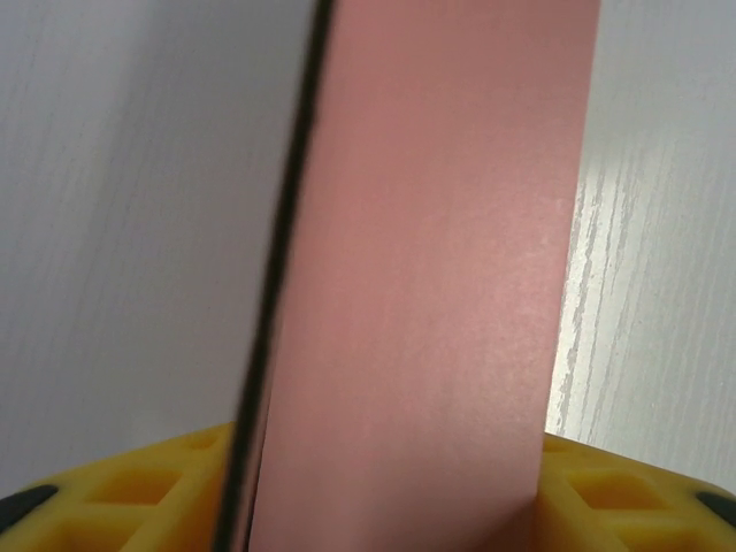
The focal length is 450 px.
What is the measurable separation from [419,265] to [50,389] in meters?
0.16

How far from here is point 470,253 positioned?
6.6 cm

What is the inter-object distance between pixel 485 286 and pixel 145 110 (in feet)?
0.50

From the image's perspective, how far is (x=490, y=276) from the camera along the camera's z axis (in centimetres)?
6.6

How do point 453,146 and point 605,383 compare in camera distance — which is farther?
point 605,383

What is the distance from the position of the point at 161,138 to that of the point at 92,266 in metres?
0.05

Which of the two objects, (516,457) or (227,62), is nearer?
(516,457)

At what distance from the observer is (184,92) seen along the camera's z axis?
0.16m

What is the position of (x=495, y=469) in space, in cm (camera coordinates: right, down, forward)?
(1.9, 2.8, 6.5)

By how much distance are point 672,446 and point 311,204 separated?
0.563 feet

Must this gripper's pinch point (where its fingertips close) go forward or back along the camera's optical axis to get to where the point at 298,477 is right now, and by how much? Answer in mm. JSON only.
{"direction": "back", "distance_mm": 30}

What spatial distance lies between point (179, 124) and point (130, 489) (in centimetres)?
13.1

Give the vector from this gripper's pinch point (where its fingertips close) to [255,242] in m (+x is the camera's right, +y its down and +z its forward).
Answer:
(-0.041, -0.047, 0.070)

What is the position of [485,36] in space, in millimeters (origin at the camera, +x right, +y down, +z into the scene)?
(18, -36, 67)

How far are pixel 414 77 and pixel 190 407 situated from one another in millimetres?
141

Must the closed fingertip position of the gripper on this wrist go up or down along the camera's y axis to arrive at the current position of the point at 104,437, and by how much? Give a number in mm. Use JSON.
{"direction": "down", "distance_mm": 24}

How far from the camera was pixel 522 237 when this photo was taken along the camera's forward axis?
0.217 ft

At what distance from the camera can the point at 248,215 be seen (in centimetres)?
16.3

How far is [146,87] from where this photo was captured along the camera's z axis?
16.4cm

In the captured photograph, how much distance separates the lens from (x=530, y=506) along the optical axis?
0.06m

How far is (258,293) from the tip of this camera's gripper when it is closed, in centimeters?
8.5

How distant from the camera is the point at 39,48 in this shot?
0.536 ft

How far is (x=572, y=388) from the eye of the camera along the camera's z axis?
0.534 feet

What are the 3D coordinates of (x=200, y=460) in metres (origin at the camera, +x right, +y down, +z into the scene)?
(-0.026, 0.030, 0.073)

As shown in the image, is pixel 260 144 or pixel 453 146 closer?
pixel 453 146
